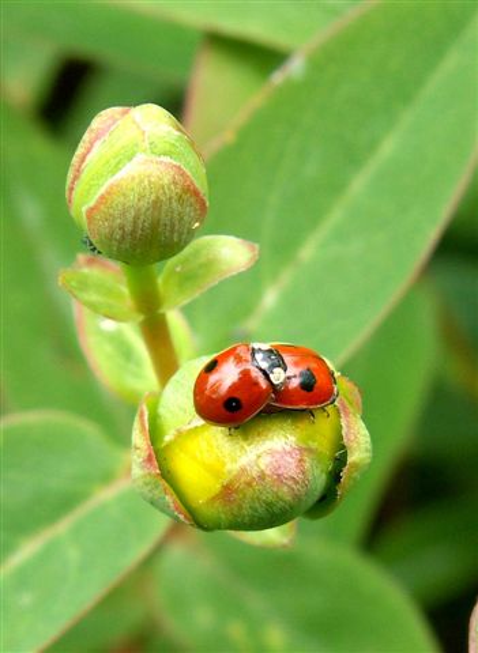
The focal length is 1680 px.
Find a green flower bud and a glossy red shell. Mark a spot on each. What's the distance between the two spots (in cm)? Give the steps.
Green flower bud: pixel (247, 459), depth ~ 8.9 cm
Glossy red shell: pixel (230, 388), depth ~ 9.1 cm
Gap across the image ~ 0.4 cm
Depth gap = 9.1 - 8.9 = 0.2 cm
Straight-line distance = sqrt(gap across the image**2 + depth gap**2) = sqrt(0.4**2 + 0.2**2) = 0.4 cm
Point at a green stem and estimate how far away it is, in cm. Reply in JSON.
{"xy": [151, 320], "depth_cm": 10.5}
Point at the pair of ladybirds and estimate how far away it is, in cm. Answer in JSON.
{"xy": [262, 382], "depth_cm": 9.1}
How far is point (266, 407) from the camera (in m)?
0.092
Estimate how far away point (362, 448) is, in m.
0.090
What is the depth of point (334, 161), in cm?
12.2
